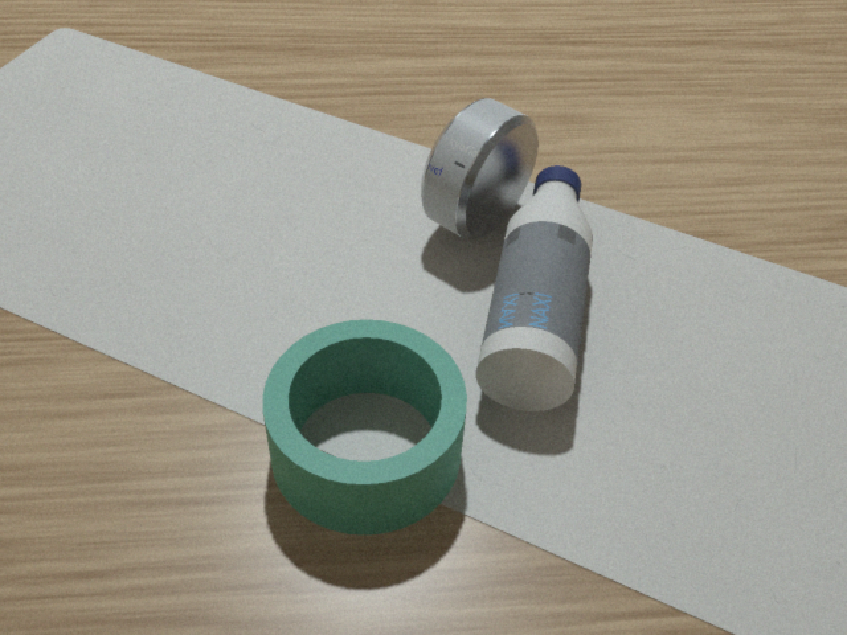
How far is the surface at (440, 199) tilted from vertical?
Around 5 degrees.
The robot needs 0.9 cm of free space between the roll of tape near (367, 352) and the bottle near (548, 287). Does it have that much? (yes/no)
Yes.
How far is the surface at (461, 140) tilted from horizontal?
Around 32 degrees.
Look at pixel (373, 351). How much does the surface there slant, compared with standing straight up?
Around 0 degrees.
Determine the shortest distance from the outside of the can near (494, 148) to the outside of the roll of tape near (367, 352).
Around 9.9 cm.
